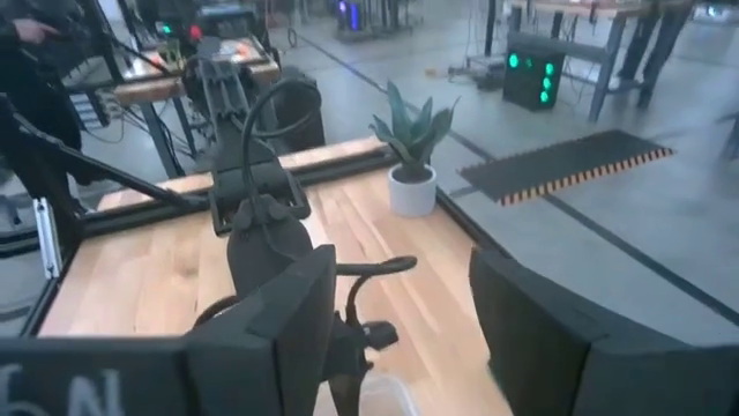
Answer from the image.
Q1. Find the depth of the point at (54,93).
(A) 3.51 m
(B) 7.11 m
(C) 1.73 m
A1. C

Q2. What's the distance from my viewpoint to the point at (536,309)?
(A) 0.07 m
(B) 0.12 m
A2. A

Q3. Give the 3D distance separating the point at (635,103) and the point at (54,93).
(A) 4.38 m
(B) 2.95 m
(C) 9.66 m
(D) 6.51 m
A3. A

Q4. Which lies at a shorter distance from the camera: the point at (107,132) or the point at (654,111)?
(A) the point at (107,132)
(B) the point at (654,111)
A4. A

Q5. Tell me how far into the scene the point at (98,133) sits, measured from the camera.
(A) 3.85 m
(B) 1.90 m
(C) 0.94 m
A5. B

Q6. Give the depth of the point at (635,103) relative to the camera.
(A) 1.80 m
(B) 0.93 m
(C) 0.48 m
(D) 3.51 m
A6. D

Q7. distance from camera to the point at (218,277)?
(A) 1.38 m
(B) 0.65 m
A7. B

Q8. Distance of the point at (218,277) relative to the point at (654,111)?
(A) 6.04 m
(B) 4.01 m
A8. B

